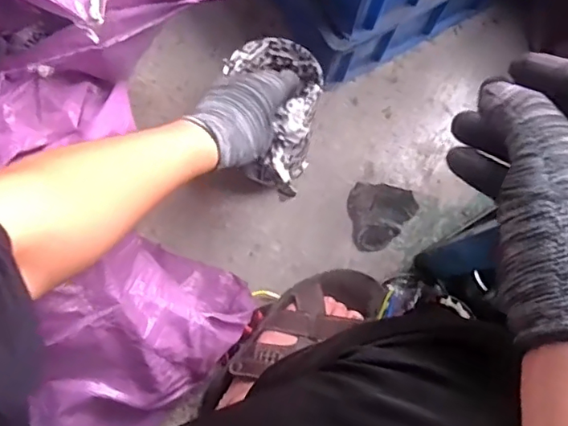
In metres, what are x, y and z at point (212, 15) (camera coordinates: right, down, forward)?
(-0.115, -0.315, 0.865)

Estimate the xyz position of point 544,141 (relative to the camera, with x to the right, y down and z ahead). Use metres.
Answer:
(0.115, -0.032, 0.246)

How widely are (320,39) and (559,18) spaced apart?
1.258ft

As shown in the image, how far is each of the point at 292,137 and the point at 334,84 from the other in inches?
9.89

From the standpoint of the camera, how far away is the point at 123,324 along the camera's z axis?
1.851 feet

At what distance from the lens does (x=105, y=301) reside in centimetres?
55.1

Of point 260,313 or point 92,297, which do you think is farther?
point 260,313

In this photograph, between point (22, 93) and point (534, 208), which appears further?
point (22, 93)

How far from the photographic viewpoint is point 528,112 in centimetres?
25.7

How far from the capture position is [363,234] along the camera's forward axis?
80.6 cm

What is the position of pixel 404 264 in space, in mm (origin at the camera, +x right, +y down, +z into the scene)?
(177, 77, 809)

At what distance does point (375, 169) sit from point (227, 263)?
0.869ft

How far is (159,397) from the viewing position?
65.3cm

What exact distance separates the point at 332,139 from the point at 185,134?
371 mm

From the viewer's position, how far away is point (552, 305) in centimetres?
23.8

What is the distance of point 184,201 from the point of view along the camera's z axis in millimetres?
827

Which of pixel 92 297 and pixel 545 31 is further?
pixel 545 31

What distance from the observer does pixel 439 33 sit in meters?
0.87

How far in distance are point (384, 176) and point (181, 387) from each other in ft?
1.39

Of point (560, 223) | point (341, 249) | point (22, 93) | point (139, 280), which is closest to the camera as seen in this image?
point (560, 223)

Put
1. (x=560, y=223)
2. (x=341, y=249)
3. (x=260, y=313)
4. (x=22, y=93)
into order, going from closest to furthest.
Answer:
(x=560, y=223) < (x=22, y=93) < (x=260, y=313) < (x=341, y=249)

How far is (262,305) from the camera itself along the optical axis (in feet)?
2.50

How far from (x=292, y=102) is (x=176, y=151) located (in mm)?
185
